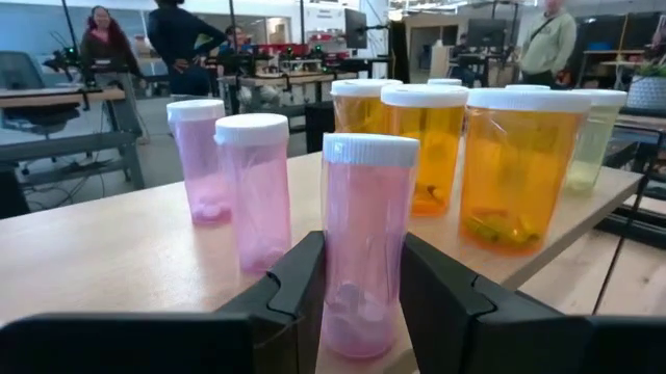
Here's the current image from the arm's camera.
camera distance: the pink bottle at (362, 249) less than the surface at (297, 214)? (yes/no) yes
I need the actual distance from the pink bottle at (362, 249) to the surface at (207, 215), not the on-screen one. around 0.12 m
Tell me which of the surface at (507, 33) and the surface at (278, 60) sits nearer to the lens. the surface at (278, 60)
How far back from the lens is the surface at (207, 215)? around 0.18 m
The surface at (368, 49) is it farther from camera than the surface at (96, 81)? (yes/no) yes
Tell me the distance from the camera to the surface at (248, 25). around 3.89 m
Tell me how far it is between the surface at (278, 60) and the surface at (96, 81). around 1.65 m
